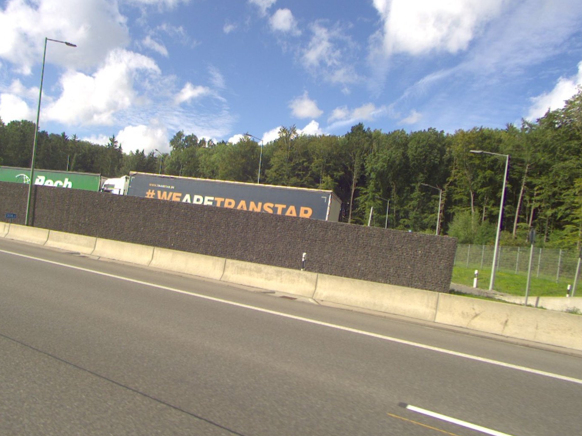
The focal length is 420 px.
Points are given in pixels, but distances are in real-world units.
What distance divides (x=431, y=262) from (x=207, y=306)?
1207 cm

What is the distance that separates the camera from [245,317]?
831cm

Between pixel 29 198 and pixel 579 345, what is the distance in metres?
28.7

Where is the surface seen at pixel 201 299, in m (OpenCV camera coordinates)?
(-2.21, 1.93, 10.05)

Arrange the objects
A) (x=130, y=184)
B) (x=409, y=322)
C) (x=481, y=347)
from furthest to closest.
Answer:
(x=130, y=184)
(x=409, y=322)
(x=481, y=347)

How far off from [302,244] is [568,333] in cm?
1161

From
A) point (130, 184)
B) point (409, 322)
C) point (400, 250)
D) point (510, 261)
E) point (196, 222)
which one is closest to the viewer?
point (409, 322)

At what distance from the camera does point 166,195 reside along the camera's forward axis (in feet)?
84.8

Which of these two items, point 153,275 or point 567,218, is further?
point 567,218

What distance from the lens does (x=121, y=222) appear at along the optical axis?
23.1m

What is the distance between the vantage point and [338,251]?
776 inches

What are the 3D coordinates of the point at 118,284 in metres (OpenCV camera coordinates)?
(-4.50, 1.67, 10.48)

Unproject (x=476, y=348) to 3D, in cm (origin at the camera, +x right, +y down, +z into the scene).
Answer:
(371, 255, 872)

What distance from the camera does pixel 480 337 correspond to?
33.8 feet

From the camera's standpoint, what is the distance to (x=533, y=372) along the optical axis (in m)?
7.31

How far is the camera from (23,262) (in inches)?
477

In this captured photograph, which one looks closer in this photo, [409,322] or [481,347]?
[481,347]

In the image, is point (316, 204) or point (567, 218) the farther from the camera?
point (567, 218)

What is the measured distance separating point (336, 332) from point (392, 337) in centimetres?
124

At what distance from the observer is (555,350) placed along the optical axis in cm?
971

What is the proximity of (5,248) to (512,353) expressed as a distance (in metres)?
17.5

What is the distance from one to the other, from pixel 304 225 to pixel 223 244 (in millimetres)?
4330

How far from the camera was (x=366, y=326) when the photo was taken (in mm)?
9509
